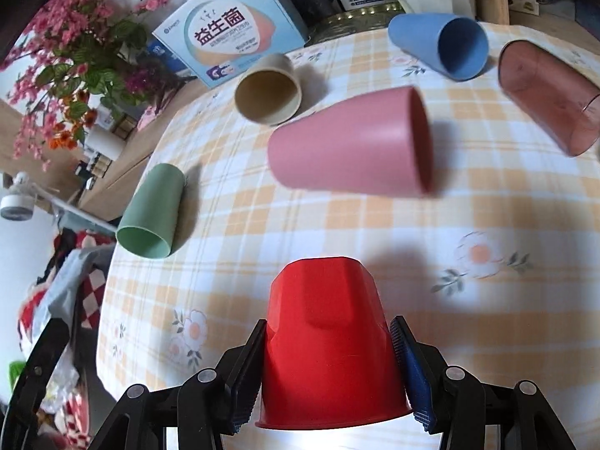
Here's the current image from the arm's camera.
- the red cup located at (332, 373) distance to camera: 79 mm
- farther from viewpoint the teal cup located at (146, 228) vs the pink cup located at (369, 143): The teal cup
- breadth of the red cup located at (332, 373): 48 mm
